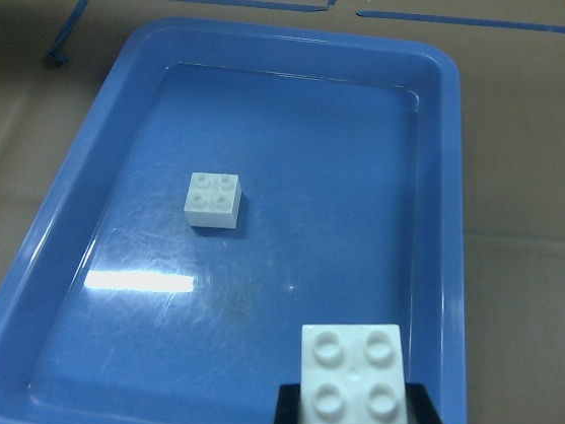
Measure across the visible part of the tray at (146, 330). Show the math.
Real size: about 26.7 cm
Opposite edges: (22, 244), (462, 244)
Size in pixels = 462 - 22 = 440 px
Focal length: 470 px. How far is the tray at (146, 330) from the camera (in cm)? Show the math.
Depth = focal length * real size / size in pixels = 470 * 26.7 / 440 = 28.5 cm
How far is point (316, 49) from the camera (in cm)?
38.3
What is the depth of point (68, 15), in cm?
44.1
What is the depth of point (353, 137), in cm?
36.8
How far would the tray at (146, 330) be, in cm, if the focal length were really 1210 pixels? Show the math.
Depth = focal length * real size / size in pixels = 1210 * 26.7 / 440 = 73.4 cm
